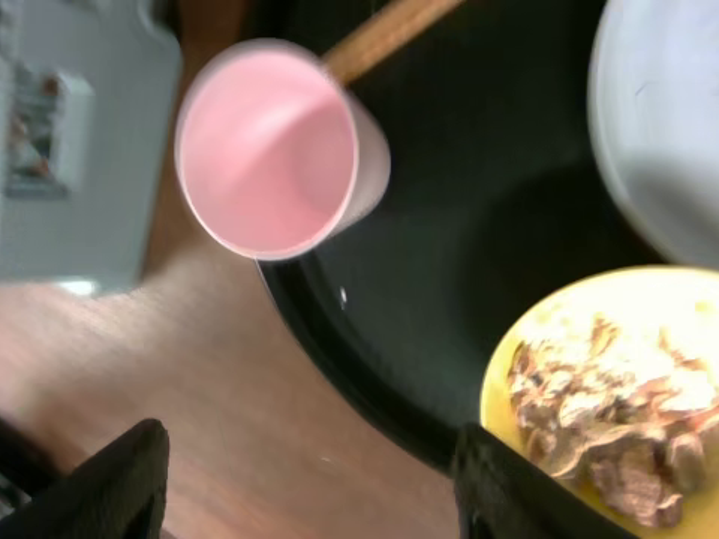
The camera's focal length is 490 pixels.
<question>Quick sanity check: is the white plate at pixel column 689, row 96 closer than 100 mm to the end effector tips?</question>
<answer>No.</answer>
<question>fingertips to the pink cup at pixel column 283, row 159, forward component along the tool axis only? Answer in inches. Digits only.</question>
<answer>6.1</answer>
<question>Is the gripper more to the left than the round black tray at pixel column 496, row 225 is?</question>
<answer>Yes.</answer>
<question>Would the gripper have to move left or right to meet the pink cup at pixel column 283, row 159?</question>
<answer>left</answer>
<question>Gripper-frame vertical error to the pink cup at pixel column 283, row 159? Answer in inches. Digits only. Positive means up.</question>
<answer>0.9</answer>
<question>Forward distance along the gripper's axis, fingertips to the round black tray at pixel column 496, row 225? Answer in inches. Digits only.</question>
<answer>5.9</answer>
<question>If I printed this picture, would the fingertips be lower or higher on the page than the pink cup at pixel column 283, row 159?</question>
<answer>Lower.</answer>
